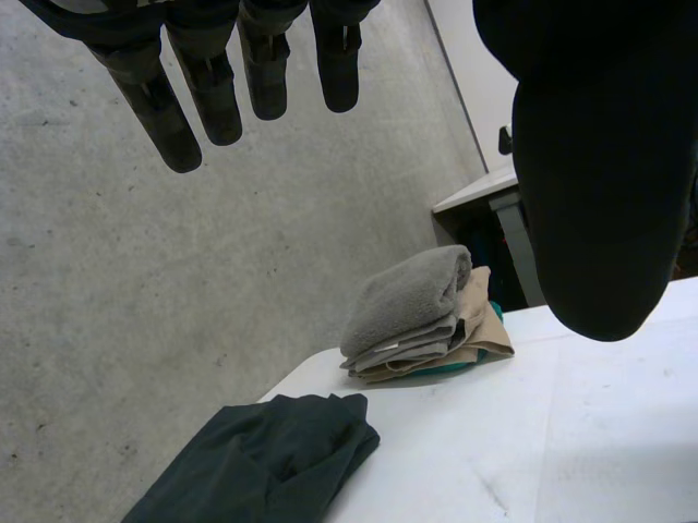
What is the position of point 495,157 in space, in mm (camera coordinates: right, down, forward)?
(833, -618, 2445)

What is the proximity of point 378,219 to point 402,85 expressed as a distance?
0.826 metres

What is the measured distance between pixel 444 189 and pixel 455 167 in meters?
0.283

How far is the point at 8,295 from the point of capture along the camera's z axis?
54.3 centimetres

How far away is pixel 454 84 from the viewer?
8.410 feet

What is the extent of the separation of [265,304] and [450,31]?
215.0cm

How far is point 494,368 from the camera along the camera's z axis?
0.554 metres

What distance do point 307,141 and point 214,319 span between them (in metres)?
0.597

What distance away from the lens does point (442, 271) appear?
1.902 feet

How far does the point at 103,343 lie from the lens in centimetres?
62.0

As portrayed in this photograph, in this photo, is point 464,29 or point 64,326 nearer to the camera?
point 64,326

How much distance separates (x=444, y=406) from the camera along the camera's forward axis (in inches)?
20.31

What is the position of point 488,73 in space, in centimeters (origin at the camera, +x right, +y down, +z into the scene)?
(75.8, -105.5, 234.0)

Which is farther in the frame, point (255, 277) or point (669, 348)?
point (255, 277)

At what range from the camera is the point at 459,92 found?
2522 mm

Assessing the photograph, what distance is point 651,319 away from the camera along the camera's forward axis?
1.668 ft

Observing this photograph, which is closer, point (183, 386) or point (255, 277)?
point (183, 386)

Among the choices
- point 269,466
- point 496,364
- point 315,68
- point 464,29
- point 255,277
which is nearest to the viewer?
point 269,466

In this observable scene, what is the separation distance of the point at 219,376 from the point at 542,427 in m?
0.551

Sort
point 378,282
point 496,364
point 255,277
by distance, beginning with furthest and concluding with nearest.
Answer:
1. point 255,277
2. point 378,282
3. point 496,364

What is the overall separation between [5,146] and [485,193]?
1451 millimetres

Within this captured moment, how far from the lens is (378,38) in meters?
1.794

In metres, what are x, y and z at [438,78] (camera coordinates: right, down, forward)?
(0.490, -1.028, 2.349)
